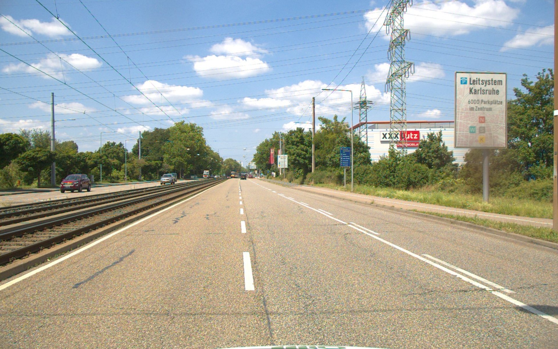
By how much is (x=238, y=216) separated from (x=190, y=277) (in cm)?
1014

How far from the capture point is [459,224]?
1439 cm

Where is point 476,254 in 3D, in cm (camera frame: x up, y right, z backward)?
(-154, 380, -923)

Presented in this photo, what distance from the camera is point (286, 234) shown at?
1206 centimetres

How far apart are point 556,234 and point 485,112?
1130 centimetres

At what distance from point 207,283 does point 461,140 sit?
16.8 meters

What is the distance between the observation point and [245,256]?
8.84m

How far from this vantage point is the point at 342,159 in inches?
1850

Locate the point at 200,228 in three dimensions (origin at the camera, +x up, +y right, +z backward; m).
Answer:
(-1.54, -2.38, -13.36)

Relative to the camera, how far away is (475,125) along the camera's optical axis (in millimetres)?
20730

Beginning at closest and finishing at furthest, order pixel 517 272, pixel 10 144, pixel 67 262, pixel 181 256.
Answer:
pixel 517 272, pixel 67 262, pixel 181 256, pixel 10 144

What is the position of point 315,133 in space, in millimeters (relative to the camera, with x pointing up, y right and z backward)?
(5683, 4950, -72337)

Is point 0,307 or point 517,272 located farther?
point 517,272

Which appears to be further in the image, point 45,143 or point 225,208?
point 45,143

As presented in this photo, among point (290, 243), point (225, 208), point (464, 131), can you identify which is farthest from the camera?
point (225, 208)

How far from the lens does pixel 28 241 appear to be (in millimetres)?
11945

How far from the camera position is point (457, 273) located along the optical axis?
24.2ft

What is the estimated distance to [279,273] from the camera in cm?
730

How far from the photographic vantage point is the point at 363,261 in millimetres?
8384

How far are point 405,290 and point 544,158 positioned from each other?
1392 inches

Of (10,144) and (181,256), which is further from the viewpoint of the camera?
(10,144)

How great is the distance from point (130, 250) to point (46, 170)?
5976 cm

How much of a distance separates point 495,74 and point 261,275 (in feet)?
58.2
